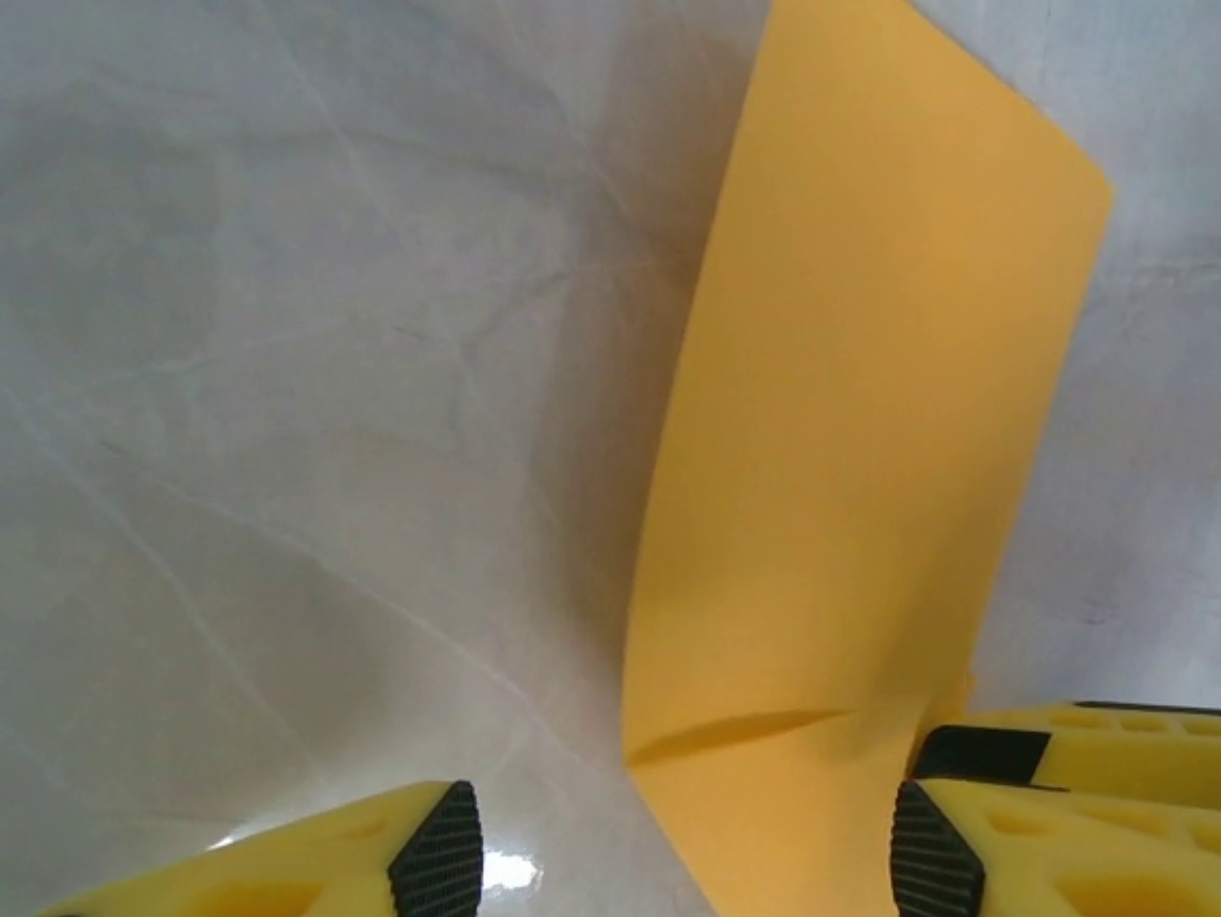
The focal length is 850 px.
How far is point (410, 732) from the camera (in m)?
0.105
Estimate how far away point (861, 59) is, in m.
0.120
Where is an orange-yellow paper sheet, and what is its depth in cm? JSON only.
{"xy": [909, 225], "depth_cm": 13.2}
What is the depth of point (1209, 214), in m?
0.188
